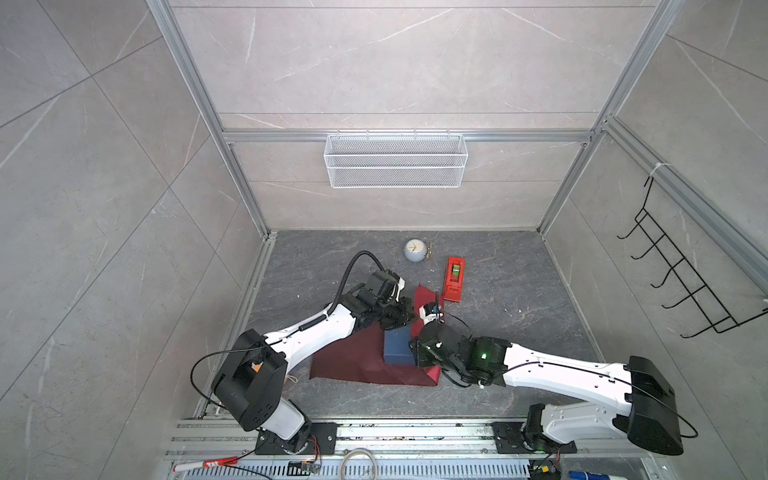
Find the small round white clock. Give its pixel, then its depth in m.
(414, 251), 1.110 m
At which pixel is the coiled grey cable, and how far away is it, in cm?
(342, 471), 70.8 cm
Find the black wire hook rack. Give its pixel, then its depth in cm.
(718, 320), 59.8 cm
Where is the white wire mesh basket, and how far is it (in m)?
(347, 165), 0.952 m
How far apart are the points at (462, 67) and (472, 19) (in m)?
0.105
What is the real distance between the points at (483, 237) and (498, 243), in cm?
6.3
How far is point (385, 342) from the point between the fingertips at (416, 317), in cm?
11.6
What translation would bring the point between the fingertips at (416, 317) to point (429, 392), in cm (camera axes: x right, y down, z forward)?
3.7, 20.9, -0.6
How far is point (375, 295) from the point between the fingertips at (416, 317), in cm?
22.1
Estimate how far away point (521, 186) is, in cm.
110.2
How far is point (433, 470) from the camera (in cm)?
71.2
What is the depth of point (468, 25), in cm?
72.1
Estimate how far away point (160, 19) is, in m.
0.692
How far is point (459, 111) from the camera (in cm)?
88.7
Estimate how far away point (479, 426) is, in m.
0.778
